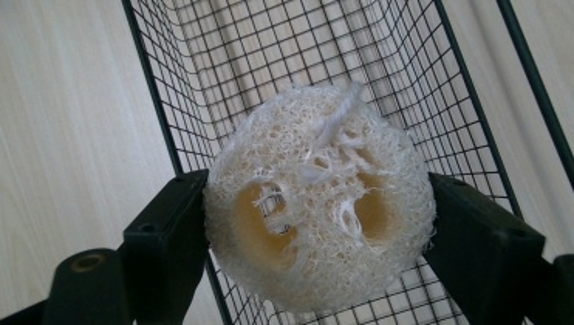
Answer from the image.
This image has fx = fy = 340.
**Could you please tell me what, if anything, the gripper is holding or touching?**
A pale loofah slice

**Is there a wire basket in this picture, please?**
Yes, there is a dark wire basket.

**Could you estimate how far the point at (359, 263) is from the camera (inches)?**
3.1 inches

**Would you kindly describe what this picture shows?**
A round, cream-coloured loofah with holes through it sits between two black gripper fingers above a dark wire mesh basket on a light wood-grain surface.

